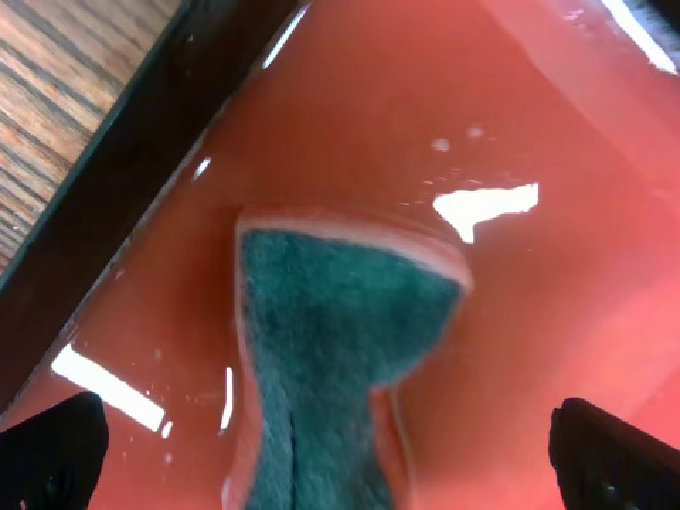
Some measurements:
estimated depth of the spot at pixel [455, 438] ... 13.1 cm
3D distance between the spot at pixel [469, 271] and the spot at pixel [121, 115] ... 9.5 cm
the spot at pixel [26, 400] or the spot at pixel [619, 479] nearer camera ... the spot at pixel [619, 479]
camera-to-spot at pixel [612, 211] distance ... 12.0 cm
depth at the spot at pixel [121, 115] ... 11.0 cm
